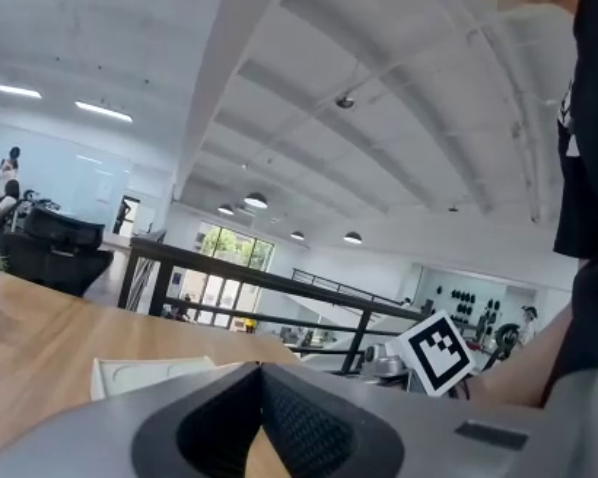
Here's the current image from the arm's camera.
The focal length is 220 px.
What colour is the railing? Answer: Black
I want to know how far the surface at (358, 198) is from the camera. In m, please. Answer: 6.01 meters
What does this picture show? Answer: A tilted view from a gripper over a wooden table, with a black-and-white marker, a dark railing and a large white-ceilinged room behind.
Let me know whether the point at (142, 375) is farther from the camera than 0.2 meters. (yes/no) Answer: Yes
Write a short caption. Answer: A gripper's view across a wooden tabletop in a bright, open indoor space.
